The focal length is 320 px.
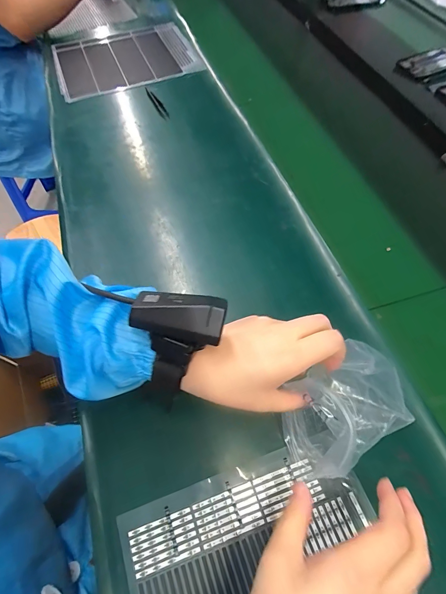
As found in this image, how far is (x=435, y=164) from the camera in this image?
605 mm

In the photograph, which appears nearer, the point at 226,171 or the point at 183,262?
the point at 183,262

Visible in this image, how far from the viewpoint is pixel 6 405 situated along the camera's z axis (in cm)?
95.7

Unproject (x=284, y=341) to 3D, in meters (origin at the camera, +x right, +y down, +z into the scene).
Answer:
(0.048, 0.037, 0.254)

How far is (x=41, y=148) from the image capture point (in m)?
1.007

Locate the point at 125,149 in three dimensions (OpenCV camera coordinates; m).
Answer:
(-0.178, -0.261, 0.571)

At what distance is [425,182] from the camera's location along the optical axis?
61.7cm

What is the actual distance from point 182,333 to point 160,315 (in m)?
0.021

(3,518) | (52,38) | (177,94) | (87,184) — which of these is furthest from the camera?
(52,38)

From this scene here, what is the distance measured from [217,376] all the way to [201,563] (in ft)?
0.592

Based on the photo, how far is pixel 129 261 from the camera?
46.2cm

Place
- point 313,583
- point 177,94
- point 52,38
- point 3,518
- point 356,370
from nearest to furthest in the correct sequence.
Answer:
point 313,583 → point 3,518 → point 356,370 → point 177,94 → point 52,38

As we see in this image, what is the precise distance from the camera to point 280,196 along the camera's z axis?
0.498 meters

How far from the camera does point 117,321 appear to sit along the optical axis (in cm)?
25.1

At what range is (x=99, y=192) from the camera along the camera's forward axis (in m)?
0.513

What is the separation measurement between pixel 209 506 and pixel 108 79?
100.0cm

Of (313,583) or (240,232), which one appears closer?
(313,583)

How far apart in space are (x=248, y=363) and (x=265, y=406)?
1.95 inches

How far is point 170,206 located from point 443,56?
76.2 cm

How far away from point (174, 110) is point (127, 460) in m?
0.613

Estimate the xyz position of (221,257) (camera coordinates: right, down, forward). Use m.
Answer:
(-0.004, -0.055, 0.460)

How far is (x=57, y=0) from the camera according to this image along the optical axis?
0.808 metres
